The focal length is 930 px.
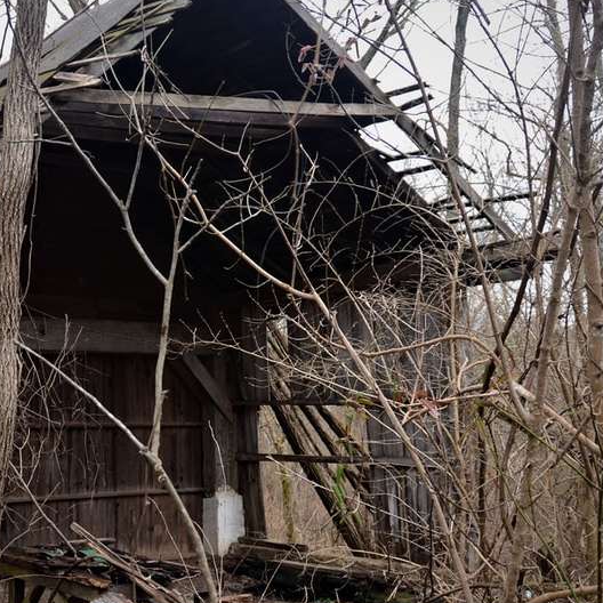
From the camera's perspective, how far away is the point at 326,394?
28.9ft

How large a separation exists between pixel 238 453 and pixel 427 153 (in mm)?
5416

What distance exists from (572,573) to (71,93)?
172 inches

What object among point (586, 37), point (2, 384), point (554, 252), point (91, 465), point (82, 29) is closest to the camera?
point (586, 37)

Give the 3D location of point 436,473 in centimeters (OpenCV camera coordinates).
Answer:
(103, 130, 696)

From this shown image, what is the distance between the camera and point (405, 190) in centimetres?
833

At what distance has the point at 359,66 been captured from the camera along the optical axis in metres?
7.15

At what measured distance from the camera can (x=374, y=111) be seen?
6.79 meters

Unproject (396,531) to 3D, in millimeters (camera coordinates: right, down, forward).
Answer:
(887, 2143, 8540)

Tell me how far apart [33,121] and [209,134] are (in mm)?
2319

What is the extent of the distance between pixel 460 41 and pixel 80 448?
29.8ft

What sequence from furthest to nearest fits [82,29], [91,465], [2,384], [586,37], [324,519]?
1. [324,519]
2. [91,465]
3. [82,29]
4. [2,384]
5. [586,37]

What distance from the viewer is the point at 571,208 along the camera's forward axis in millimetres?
2998

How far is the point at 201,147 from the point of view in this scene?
311 inches

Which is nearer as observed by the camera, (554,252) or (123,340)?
(554,252)

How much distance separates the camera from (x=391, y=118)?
7009 mm

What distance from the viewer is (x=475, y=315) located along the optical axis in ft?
33.4

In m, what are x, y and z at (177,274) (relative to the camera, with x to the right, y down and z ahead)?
(-1.31, -0.28, 9.92)

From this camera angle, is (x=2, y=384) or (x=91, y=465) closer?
(x=2, y=384)

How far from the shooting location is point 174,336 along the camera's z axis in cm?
986

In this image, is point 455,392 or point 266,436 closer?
point 455,392

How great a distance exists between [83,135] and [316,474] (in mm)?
4281

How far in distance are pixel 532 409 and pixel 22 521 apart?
21.5ft
